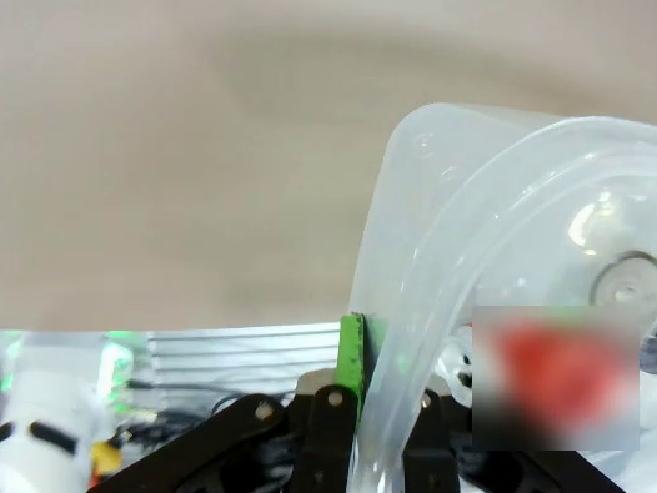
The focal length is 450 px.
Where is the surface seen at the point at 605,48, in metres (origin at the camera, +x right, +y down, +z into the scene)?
(0.245, -0.176, 0.323)

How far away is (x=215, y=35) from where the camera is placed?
27.0 centimetres

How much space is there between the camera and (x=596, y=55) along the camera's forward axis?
32.6 cm

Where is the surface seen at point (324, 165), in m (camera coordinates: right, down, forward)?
(-0.003, -0.061, 0.338)

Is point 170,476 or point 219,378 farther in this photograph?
point 219,378

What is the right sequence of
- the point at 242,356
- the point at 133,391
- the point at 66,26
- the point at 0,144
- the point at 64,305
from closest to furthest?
the point at 66,26 → the point at 0,144 → the point at 64,305 → the point at 133,391 → the point at 242,356

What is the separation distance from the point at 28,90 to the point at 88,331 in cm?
22.1

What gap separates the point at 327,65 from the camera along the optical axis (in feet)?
0.974

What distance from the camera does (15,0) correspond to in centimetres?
22.1

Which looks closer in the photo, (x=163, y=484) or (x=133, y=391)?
(x=163, y=484)

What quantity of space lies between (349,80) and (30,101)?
0.759 feet

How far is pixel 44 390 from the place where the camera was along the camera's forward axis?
0.428 meters

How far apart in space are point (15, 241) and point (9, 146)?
83 millimetres

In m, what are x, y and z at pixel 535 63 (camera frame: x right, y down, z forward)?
(0.168, -0.150, 0.322)

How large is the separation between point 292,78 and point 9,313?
33.0 centimetres

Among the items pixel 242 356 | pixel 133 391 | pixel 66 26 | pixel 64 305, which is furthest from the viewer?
pixel 242 356

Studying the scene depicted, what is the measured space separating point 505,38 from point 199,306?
33.7 centimetres

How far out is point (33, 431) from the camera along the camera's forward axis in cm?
37.7

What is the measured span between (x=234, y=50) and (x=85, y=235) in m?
0.184

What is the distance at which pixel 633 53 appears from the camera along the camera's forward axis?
32.9 centimetres

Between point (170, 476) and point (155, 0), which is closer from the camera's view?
point (170, 476)

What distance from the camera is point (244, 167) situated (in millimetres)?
326

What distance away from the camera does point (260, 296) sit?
1.285ft
